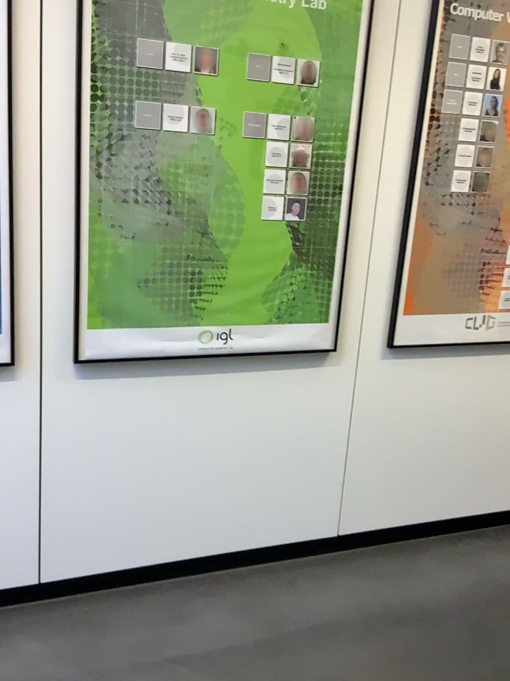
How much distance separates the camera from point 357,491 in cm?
305

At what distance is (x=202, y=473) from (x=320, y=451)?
46cm

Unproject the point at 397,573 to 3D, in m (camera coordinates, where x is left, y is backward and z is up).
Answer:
(-0.54, -2.98, -0.88)

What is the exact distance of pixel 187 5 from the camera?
227 centimetres

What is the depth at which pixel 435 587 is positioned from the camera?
2896 millimetres

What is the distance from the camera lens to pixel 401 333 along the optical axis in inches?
114

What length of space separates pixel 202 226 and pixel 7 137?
626 mm

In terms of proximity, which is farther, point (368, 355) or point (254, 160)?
point (368, 355)

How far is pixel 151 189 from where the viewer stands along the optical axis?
2.39m

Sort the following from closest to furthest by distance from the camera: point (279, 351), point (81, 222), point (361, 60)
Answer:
point (81, 222), point (361, 60), point (279, 351)

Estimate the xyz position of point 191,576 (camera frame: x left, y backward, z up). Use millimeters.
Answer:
(226, -2826, -844)

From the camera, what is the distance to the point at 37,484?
254 centimetres

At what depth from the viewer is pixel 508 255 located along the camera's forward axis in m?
2.98

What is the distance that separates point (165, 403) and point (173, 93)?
3.25 ft

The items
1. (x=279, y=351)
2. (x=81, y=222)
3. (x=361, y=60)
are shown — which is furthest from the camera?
(x=279, y=351)

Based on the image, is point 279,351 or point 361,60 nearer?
point 361,60

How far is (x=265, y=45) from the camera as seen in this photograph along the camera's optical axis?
239 cm

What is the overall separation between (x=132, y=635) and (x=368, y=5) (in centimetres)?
214

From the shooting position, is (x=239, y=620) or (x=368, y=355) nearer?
(x=239, y=620)

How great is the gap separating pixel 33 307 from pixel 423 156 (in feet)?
4.63

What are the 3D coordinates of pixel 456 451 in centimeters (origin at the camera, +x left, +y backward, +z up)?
(-83, -319, -45)

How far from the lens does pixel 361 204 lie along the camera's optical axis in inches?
105

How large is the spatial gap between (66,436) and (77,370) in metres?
0.22
